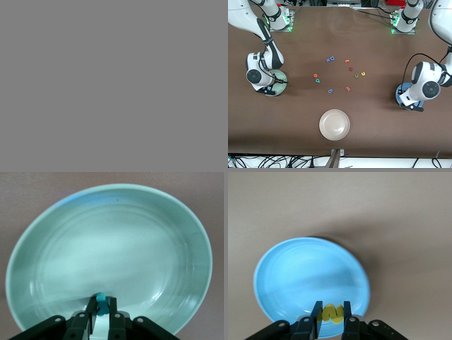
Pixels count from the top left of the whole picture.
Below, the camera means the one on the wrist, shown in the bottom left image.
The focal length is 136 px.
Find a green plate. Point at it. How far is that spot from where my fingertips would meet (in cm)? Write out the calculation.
Where the fingertips would meet: at (103, 305), depth ≈ 16.4 cm
Green plate: at (112, 242), depth ≈ 13.5 cm
Forward = object depth - fingertip depth = 13.5 - 16.4 = -2.9 cm
Right of the fingertips ≈ 1.0 cm
Down from the fingertips ≈ -7.4 cm
Straight-line distance = √(forward² + right² + down²) = √((-2.9)² + 1.0² + (-7.4)²) = 8.0 cm
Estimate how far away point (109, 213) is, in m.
0.122
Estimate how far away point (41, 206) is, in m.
0.119
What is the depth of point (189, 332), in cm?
21.6
